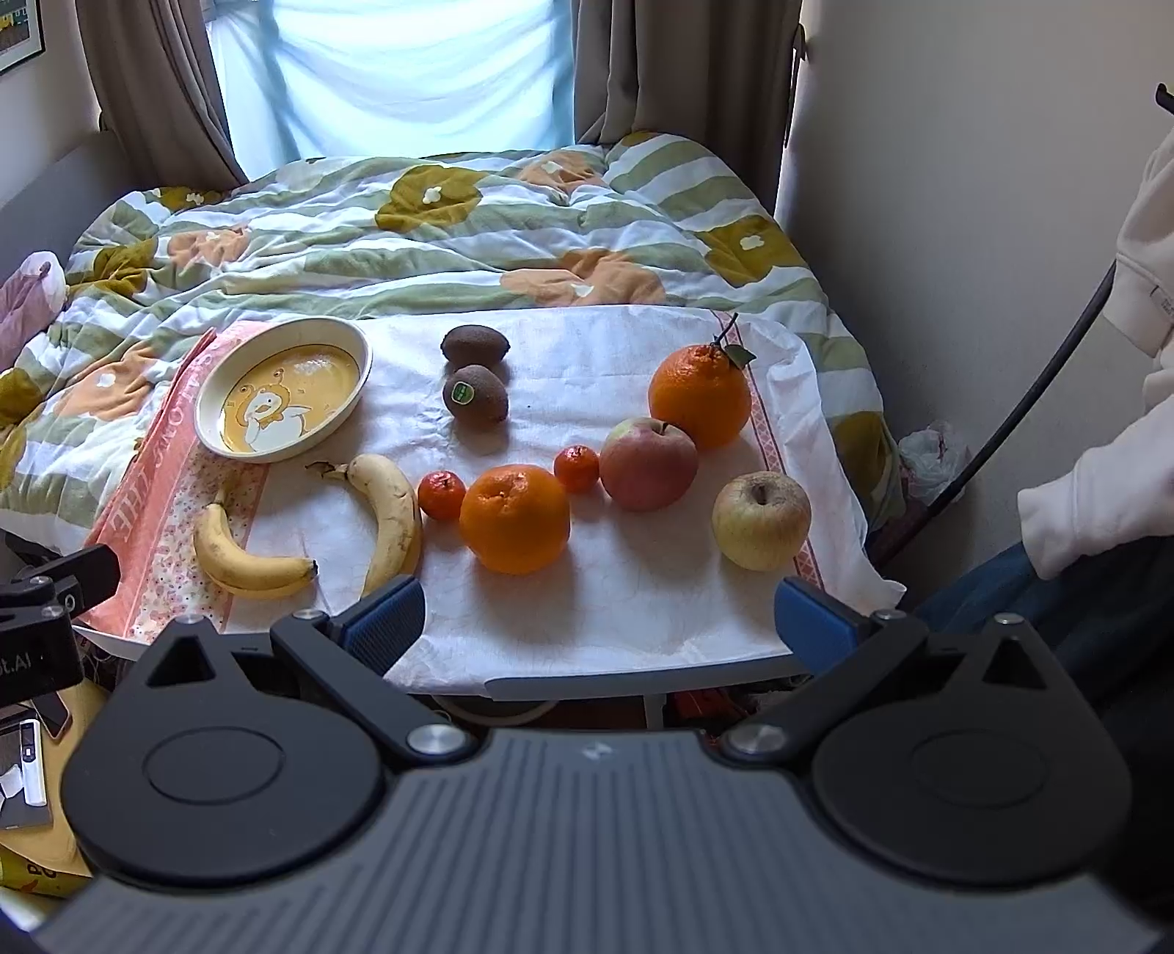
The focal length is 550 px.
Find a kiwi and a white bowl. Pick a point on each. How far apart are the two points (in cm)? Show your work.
Kiwi: at (475, 395), depth ≈ 46.1 cm
White bowl: at (336, 332), depth ≈ 53.5 cm
Offset in the image plane ≈ 19.4 cm
Depth offset = 53.5 − 46.1 = 7.4 cm
Distance = √(offset in the image plane² + depth offset²) = √(19.4² + 7.4²) = 20.8 cm
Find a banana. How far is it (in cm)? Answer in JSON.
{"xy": [238, 571], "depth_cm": 35.1}
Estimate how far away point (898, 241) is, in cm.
94.9
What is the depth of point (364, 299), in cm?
91.9
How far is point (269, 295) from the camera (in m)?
0.93
